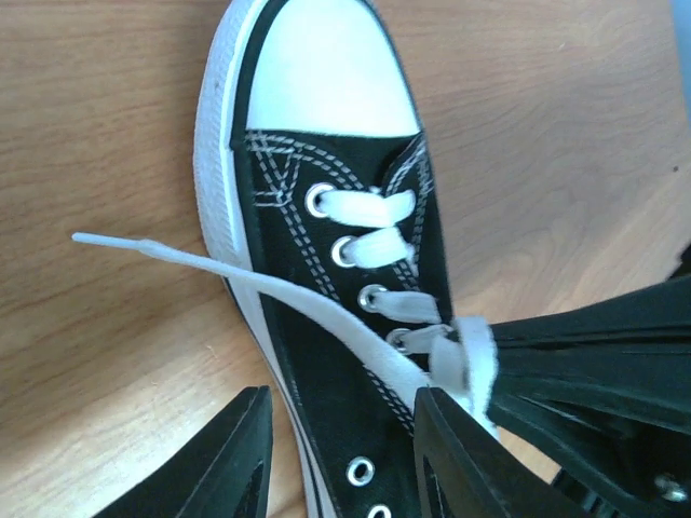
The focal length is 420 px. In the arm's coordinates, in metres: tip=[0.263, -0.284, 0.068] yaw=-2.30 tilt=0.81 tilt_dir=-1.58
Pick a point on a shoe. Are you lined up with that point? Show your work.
Shoe: pixel (315, 178)
Spot straight below the gripper: (235, 372)
Gap right in the image: about 0.004 m
Gap up in the image: about 0.059 m
Image right, in the arm's axes = (cos(yaw), sin(yaw)) = (cos(-2.30), sin(-2.30)) = (-0.666, -0.746)
Image up, in the arm's axes = (-sin(yaw), cos(yaw)) = (0.746, -0.666)
Move = gap right * image right + gap up * image up = 0.004 * (-0.666, -0.746) + 0.059 * (0.746, -0.666) = (0.041, -0.042) m
New position = tip + move = (0.263, -0.284) + (0.041, -0.042) = (0.304, -0.326) m
Distance to move = sqrt(0.041^2 + (-0.042)^2) = 0.059 m
Lined up (within 0.02 m)? 0.059 >= 0.02, so no
